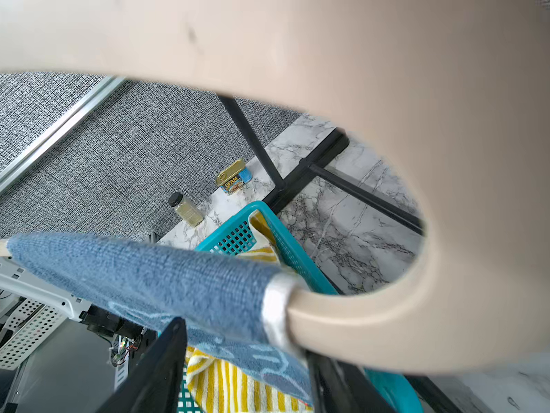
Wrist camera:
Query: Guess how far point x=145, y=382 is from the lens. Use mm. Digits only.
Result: 60
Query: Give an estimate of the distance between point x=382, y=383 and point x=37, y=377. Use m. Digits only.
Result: 0.927
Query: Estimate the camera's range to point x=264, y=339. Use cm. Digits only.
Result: 7.1
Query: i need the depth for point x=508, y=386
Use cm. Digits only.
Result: 26.9
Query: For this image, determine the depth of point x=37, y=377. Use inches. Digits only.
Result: 23.6
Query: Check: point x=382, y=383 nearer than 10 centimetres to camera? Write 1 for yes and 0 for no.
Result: 0
